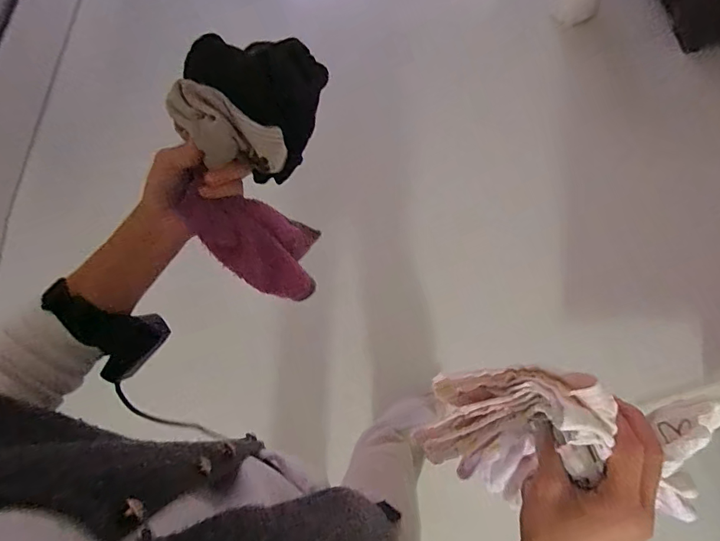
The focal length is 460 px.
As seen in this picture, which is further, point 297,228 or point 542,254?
point 542,254

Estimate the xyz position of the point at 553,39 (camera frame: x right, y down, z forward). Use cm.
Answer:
(80.8, -96.6, 190.2)

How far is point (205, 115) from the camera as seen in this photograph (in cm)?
34.5

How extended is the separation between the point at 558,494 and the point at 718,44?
204.0 centimetres

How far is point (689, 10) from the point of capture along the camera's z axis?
5.306ft

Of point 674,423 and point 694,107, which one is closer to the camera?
point 674,423

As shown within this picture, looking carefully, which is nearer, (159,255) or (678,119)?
(159,255)

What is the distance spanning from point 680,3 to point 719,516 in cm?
167.9

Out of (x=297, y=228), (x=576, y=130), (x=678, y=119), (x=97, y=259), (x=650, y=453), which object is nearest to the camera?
(x=650, y=453)

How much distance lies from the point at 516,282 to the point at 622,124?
68.6cm

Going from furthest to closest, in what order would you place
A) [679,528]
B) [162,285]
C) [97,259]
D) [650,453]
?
[679,528] > [162,285] > [97,259] > [650,453]

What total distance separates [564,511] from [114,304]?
1.350ft

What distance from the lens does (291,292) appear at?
498mm

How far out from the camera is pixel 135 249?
42.4 cm

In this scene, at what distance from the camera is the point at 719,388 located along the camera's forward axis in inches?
41.98

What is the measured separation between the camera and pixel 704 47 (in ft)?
5.49

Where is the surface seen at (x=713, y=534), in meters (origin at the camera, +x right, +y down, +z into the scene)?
(0.938, 0.701, 1.209)

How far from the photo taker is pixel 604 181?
1.67 m

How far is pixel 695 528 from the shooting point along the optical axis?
4.121ft

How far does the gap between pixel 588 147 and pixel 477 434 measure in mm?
1631

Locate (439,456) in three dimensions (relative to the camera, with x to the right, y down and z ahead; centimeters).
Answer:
(7.7, 17.9, 43.7)

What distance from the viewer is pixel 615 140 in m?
1.68

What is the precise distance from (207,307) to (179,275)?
0.320 ft
